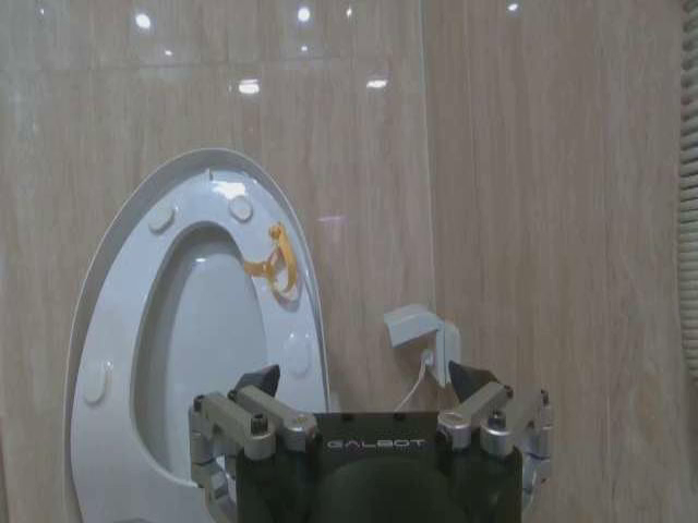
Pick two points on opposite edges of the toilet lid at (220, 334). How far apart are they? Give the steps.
Physical span: about 36.5 cm
Opposite edges: (71, 339), (322, 332)
Span in pixels = sqrt((322 - 71)^2 + (339 - 332)^2) = 251 px
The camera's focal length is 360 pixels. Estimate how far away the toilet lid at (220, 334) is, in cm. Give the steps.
Distance from the camera = focal length * physical span / span in pixels = 360 * 36.5 / 251 = 52.4 cm
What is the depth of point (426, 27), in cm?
83.2
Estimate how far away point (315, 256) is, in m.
0.864
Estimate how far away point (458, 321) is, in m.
0.748
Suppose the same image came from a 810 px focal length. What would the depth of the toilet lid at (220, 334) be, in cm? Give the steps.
Distance from the camera = focal length * physical span / span in pixels = 810 * 36.5 / 251 = 117.8 cm
